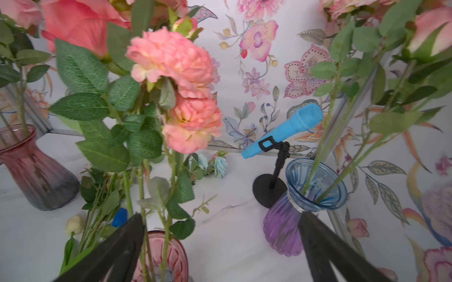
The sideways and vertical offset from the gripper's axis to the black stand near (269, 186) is 15.0 cm right and 27.1 cm down.
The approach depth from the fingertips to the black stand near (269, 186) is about 31.9 cm.
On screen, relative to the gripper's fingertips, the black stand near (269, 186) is higher.
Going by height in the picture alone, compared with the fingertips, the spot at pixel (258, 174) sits higher.
